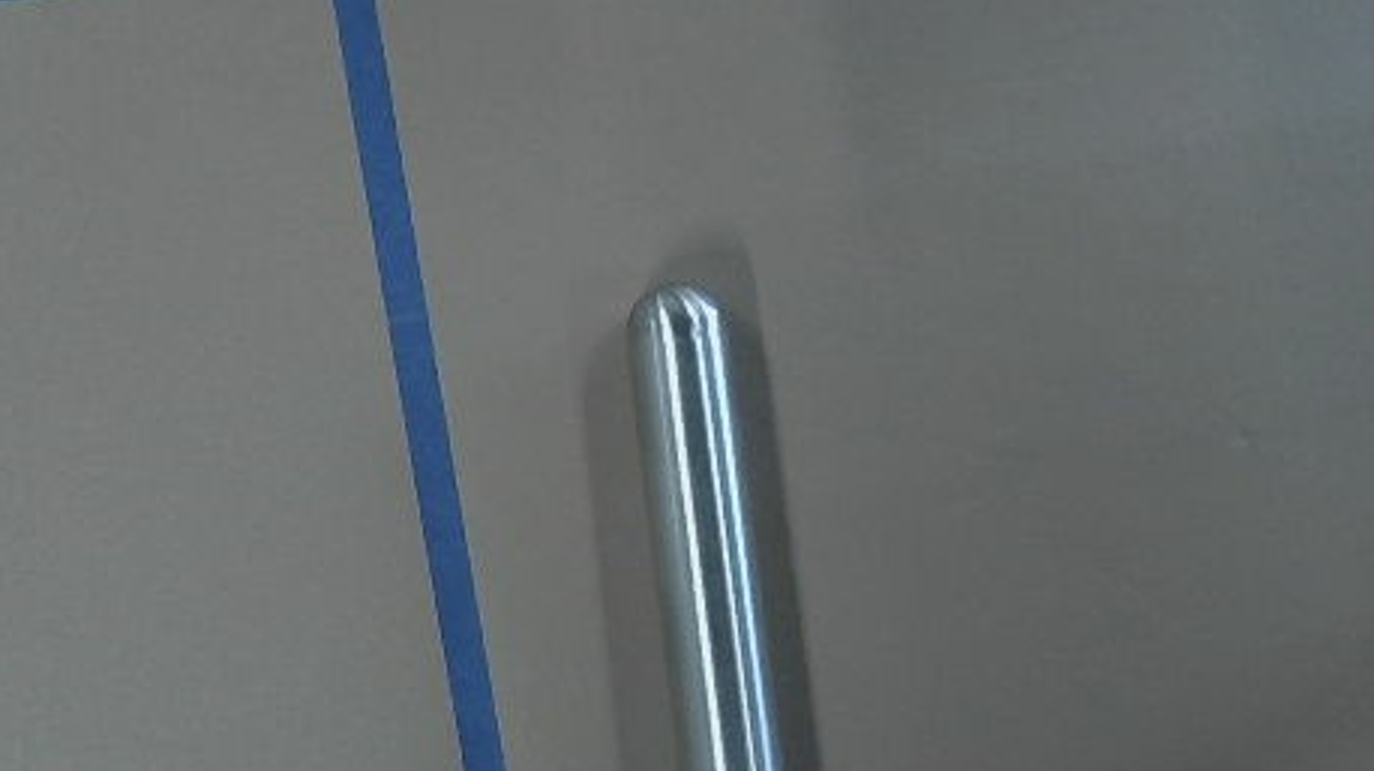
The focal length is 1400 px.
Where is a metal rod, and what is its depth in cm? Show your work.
Location: (682, 358)
Endpoints: (674, 671), (766, 660)
Size in the image = sqrt((766 - 674)^2 + (671 - 660)^2) = 93 px
True size: about 2.2 cm
Distance = focal length * true size / size in the image = 1400 * 2.2 / 93 = 33.1 cm
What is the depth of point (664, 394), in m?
0.334
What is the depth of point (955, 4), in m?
0.351
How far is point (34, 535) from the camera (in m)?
0.327
